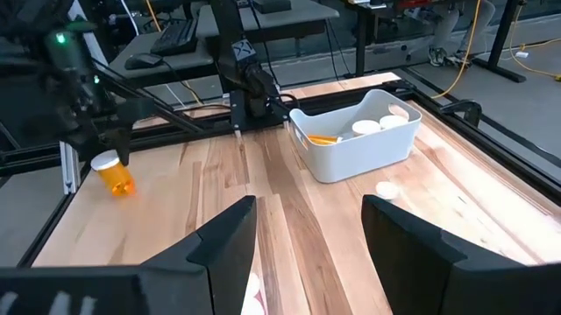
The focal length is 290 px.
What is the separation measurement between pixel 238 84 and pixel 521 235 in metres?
0.506

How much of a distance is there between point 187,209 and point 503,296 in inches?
17.68

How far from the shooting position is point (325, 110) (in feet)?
2.096

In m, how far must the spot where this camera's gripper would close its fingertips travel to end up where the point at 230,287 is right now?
0.047

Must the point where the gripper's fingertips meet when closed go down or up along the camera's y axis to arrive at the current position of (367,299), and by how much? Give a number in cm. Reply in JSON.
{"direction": "down", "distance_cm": 13.4}

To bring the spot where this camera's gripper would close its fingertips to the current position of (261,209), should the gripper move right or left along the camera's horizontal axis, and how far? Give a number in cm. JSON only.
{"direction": "left", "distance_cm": 4.8}

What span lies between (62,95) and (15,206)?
0.955 feet

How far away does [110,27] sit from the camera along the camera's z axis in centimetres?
309.6

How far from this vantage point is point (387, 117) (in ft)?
1.572

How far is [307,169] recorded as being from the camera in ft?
1.635

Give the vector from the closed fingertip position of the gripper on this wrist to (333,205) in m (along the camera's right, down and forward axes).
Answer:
(0.059, 0.051, 0.313)

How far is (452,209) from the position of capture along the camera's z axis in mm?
391

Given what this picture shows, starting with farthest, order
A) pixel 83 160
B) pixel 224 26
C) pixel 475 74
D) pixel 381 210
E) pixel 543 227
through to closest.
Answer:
pixel 475 74, pixel 83 160, pixel 224 26, pixel 543 227, pixel 381 210

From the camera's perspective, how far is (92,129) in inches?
15.55

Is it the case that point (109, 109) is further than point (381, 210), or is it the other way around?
point (109, 109)

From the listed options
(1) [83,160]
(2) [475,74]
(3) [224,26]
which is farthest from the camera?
(2) [475,74]

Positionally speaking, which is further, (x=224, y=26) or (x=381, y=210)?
(x=224, y=26)

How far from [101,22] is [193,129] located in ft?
10.947

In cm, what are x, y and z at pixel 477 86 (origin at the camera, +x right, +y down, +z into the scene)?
(171.8, -65.1, 253.8)

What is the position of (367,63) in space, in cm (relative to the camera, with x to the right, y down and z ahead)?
(93.7, -109.8, 327.7)

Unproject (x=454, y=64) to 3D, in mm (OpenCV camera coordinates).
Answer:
(1727, -969, 2901)

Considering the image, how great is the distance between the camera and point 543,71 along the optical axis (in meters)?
2.624

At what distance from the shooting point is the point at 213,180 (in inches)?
19.59

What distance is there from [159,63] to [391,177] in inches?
30.39

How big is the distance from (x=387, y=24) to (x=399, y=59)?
550 mm

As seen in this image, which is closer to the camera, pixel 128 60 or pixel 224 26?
pixel 224 26

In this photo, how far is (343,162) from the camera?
17.15 inches
